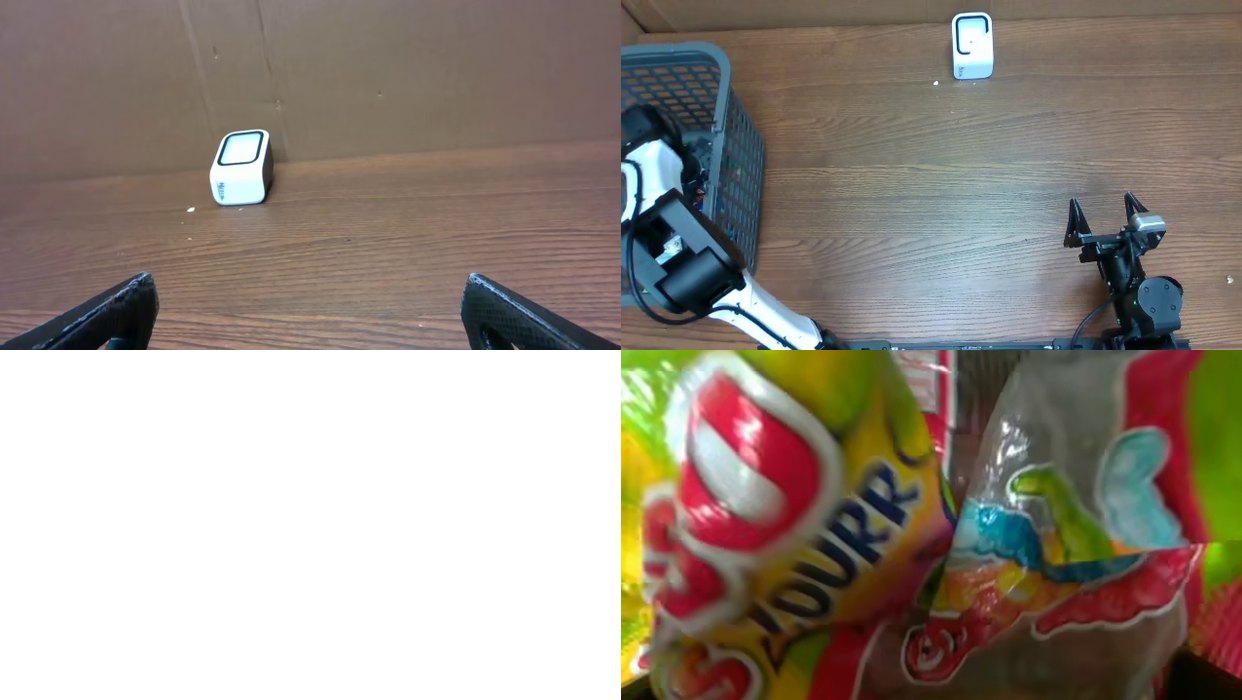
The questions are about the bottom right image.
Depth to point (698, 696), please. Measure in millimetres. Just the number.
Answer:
67
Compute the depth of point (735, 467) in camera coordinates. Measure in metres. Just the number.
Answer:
0.064
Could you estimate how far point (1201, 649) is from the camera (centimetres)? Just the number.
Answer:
9.7
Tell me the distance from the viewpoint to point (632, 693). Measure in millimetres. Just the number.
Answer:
72
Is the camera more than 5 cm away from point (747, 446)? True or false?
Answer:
true
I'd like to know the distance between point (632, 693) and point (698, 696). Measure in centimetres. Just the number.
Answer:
1.4
